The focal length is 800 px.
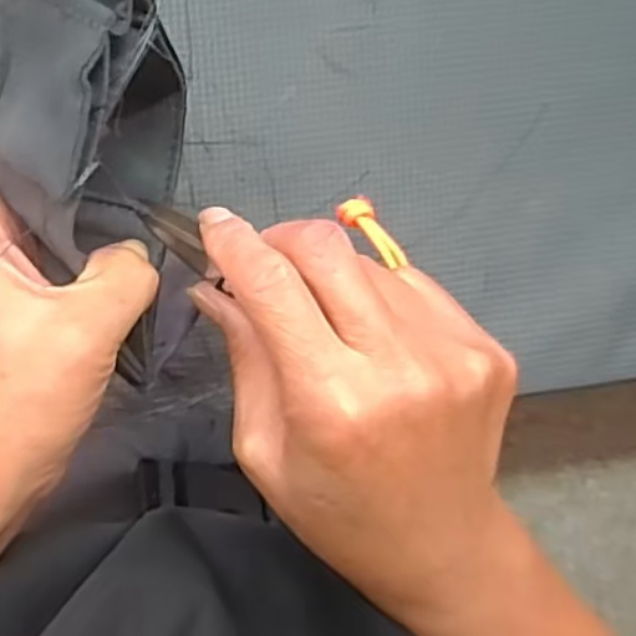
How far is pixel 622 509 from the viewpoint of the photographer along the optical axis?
142.5 centimetres

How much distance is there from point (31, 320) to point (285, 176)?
0.163 metres

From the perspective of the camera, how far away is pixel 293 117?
0.341 metres

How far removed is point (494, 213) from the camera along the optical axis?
376 mm

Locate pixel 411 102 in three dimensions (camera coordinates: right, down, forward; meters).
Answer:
(0.040, -0.096, 0.356)

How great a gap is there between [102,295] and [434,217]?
0.638ft

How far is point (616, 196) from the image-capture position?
0.388 m

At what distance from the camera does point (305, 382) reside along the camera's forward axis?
0.210 m

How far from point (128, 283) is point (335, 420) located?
67 millimetres

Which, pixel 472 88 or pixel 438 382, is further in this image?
pixel 472 88

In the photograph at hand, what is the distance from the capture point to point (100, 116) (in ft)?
0.632

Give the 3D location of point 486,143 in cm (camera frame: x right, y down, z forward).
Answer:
(7.3, -7.9, 36.9)

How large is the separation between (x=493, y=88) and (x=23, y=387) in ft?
0.822

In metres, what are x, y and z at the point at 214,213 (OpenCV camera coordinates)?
(-0.032, -0.032, 0.242)

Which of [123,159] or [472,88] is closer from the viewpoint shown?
[123,159]

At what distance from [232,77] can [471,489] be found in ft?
0.617

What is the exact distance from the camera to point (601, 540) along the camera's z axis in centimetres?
144.4

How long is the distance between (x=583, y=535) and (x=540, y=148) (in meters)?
1.186

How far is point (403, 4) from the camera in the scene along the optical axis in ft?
1.125

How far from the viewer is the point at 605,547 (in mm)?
1447
